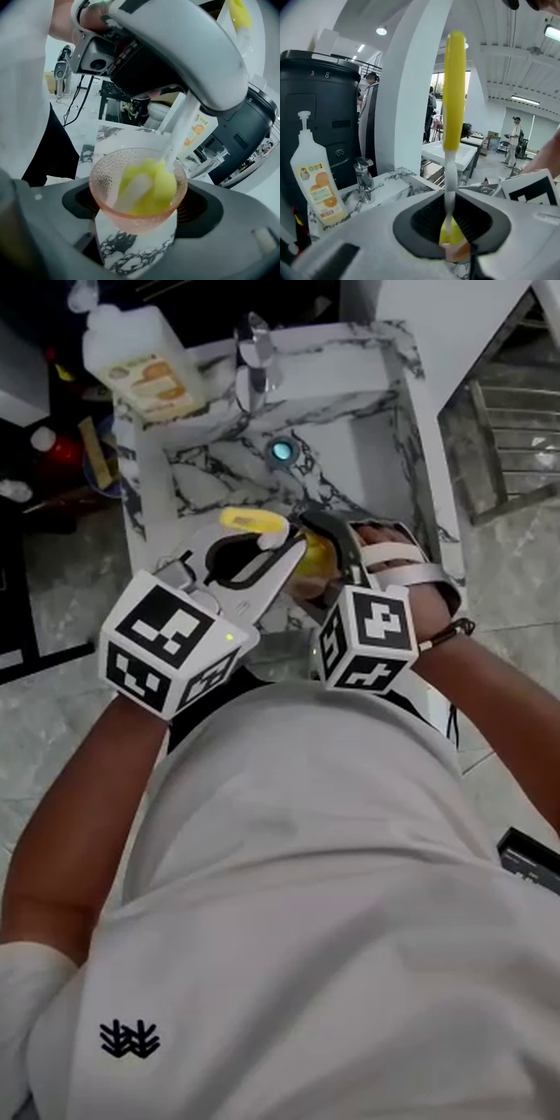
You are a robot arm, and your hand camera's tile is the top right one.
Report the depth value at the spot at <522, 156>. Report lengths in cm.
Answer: 257.6 centimeters
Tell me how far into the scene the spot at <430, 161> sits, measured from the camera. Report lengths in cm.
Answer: 80.1 centimeters
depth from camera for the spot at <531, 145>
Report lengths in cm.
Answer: 246.6 centimeters
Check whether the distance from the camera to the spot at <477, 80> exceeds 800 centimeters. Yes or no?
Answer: no
